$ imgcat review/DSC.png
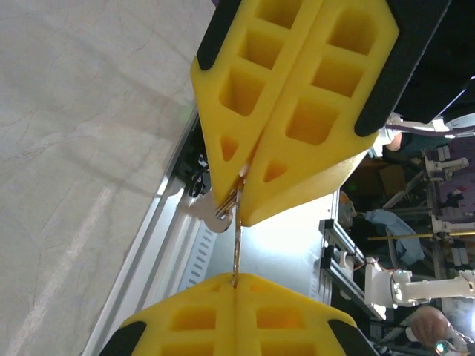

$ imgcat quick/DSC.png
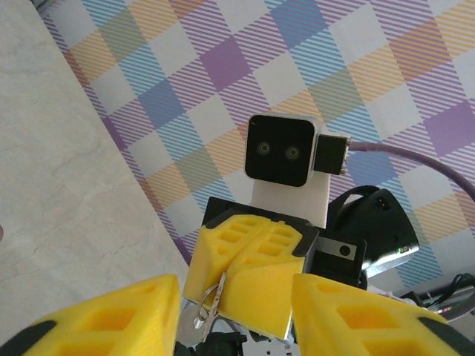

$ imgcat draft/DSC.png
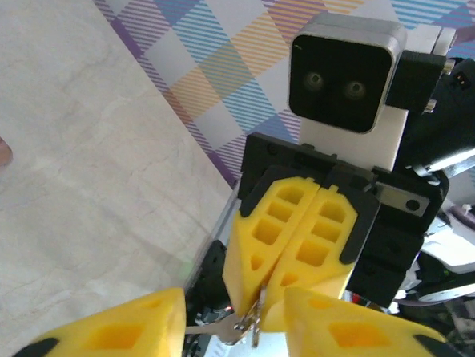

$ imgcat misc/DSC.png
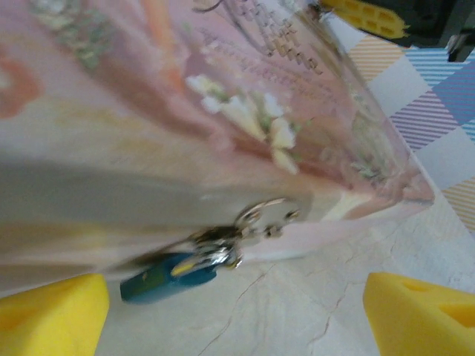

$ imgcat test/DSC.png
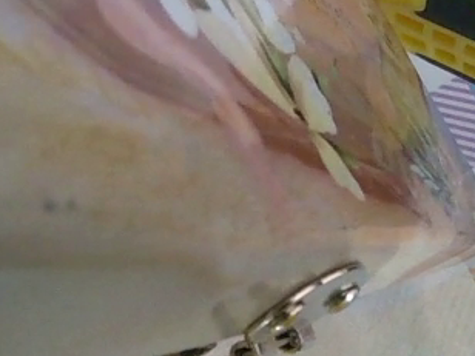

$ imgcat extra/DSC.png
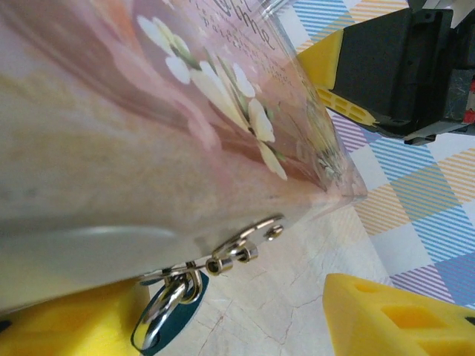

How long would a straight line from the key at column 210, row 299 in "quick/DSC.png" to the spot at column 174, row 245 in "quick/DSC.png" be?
~601 mm
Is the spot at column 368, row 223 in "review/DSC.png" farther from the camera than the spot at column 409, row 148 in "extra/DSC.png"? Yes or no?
yes
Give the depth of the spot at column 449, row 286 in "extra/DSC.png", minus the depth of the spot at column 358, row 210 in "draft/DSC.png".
420 mm
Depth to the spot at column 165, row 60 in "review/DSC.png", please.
~437 mm
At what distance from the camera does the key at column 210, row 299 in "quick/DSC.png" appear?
~106 mm
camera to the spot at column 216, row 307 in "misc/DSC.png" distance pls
~140 mm
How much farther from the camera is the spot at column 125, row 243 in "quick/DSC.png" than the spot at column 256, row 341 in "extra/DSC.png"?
372 mm
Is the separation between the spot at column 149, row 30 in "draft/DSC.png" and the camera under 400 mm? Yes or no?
no
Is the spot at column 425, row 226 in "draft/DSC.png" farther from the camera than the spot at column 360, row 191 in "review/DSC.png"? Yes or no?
no
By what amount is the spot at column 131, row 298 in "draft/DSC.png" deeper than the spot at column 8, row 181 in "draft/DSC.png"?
~64 mm
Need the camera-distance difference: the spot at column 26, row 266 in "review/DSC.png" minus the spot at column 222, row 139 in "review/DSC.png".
~187 mm
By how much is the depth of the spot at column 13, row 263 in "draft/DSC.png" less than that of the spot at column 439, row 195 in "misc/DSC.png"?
166 mm
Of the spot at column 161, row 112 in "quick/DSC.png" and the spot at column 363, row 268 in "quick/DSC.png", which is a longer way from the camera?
the spot at column 161, row 112 in "quick/DSC.png"
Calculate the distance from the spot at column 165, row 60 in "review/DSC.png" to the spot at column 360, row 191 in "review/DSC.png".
~3247 mm
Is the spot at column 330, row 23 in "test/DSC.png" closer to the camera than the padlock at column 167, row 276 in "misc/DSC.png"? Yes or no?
no
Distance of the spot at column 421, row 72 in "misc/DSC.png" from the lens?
~558 mm
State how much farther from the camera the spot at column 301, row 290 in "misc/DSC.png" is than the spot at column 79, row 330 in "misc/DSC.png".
~101 mm
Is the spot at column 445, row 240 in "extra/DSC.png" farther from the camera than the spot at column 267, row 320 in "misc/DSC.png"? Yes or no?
yes
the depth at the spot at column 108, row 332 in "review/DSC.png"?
~310 mm
